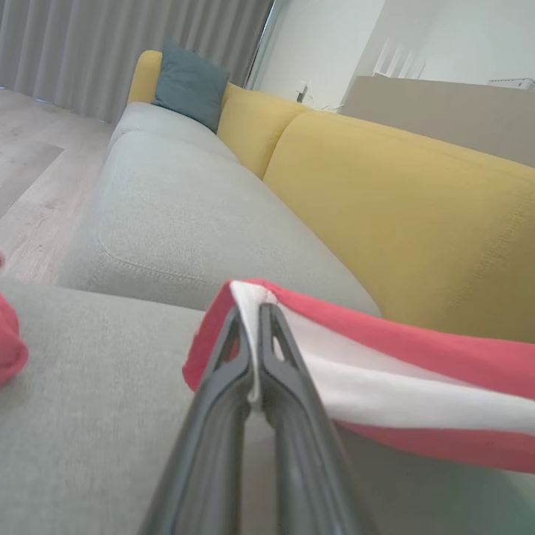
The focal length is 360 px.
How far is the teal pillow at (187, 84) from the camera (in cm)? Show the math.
Physical span ≈ 43.1 cm
Edge pixels: (160, 72), (221, 100)
Apparent span = sqrt((221 - 160)^2 + (100 - 72)^2) = 67 px
Depth = focal length * physical span / apparent span = 360 * 43.1 / 67 = 231.6 cm
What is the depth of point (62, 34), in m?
2.792
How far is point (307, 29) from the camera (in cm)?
230.3
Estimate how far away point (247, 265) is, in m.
0.592
